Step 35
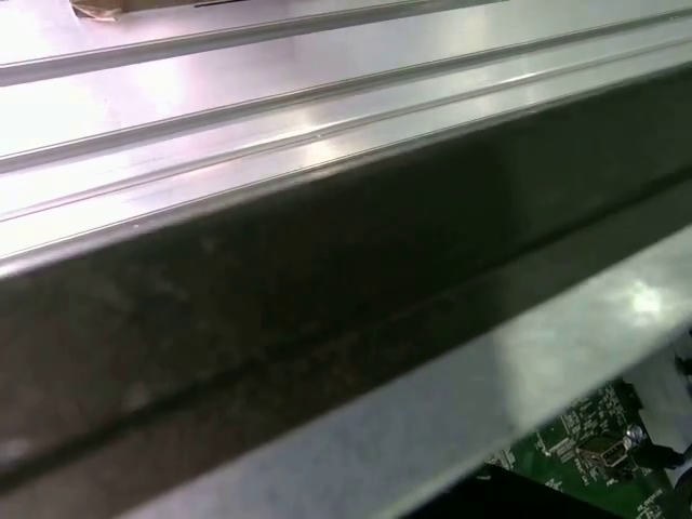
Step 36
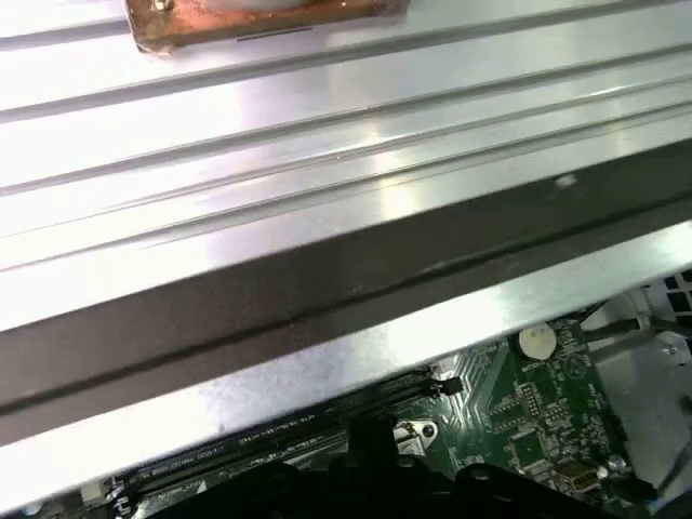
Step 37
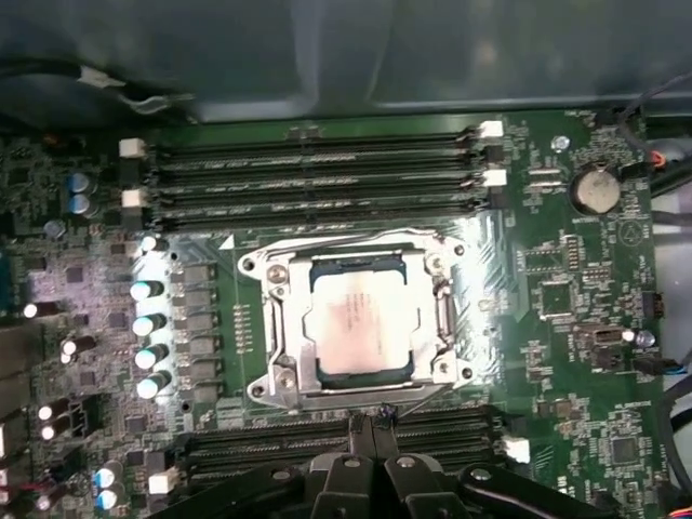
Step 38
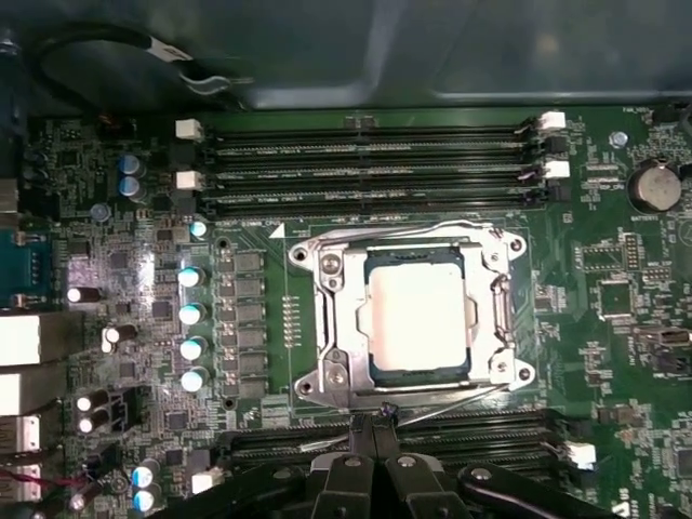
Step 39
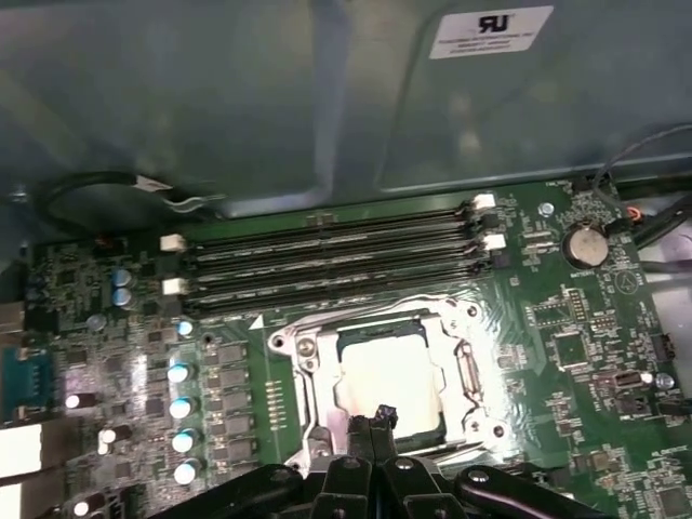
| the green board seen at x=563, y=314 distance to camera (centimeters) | 21.4 |
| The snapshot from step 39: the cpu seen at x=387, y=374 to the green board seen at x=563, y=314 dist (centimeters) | 9.6 |
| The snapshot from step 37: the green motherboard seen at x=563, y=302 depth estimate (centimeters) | 20.0 |
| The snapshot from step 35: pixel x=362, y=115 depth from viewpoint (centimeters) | 22.1 |
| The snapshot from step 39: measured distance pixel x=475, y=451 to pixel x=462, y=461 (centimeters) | 0.7 |
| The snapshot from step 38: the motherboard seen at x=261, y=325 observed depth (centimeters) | 17.9 |
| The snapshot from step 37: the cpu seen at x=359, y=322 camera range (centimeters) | 18.6 |
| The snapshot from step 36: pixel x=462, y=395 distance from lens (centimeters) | 20.7 |
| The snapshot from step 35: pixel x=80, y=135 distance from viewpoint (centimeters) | 18.0 |
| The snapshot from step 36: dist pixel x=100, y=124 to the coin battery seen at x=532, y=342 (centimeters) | 24.2 |
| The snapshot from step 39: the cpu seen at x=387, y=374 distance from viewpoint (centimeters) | 19.4 |
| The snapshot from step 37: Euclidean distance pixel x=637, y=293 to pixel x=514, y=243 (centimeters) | 6.6 |
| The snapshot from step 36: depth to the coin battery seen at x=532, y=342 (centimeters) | 21.1 |
